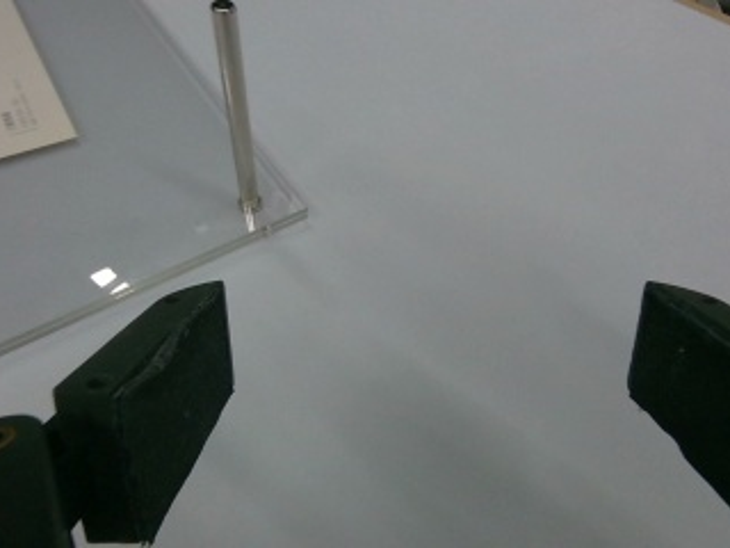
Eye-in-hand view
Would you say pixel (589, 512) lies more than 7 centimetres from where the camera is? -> Yes.
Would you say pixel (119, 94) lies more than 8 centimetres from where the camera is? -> Yes.
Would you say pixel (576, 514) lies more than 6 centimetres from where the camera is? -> Yes.
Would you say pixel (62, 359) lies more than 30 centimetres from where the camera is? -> No.
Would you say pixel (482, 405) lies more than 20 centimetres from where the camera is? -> No.
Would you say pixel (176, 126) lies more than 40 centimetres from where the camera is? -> No.
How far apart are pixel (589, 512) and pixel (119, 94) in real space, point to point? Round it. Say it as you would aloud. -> Twenty-two centimetres.
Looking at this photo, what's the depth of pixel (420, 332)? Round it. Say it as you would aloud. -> Fifteen centimetres.
